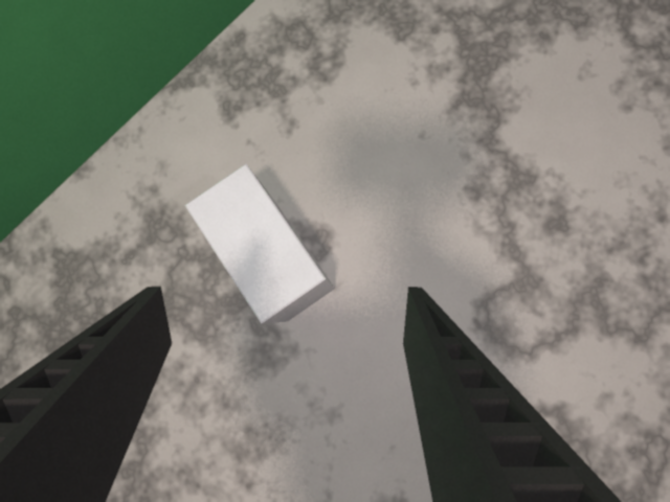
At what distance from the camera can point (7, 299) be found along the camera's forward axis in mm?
300

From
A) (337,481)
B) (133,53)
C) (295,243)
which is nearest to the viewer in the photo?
(295,243)

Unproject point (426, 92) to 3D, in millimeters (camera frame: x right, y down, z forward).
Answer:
(64, -110, 302)

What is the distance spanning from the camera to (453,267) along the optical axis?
0.283 m

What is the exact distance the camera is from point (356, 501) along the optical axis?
0.874 ft

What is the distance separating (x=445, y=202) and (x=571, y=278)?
9.3 cm

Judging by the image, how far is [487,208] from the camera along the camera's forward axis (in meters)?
0.288

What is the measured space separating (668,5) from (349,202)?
25.9cm

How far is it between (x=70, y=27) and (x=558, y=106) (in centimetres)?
65.3

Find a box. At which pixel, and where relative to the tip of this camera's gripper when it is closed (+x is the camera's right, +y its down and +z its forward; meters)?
(259, 247), offset (-0.027, -0.017, 0.117)

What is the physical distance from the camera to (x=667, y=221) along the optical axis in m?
0.279

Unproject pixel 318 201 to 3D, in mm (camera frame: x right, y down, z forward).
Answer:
(-11, -34, 296)

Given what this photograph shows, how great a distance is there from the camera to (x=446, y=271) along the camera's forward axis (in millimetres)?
283

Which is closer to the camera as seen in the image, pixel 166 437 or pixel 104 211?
pixel 166 437

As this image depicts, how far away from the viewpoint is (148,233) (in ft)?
0.985

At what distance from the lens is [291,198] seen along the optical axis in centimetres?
29.7

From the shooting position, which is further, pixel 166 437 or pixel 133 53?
pixel 133 53

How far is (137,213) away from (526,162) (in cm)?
26.7
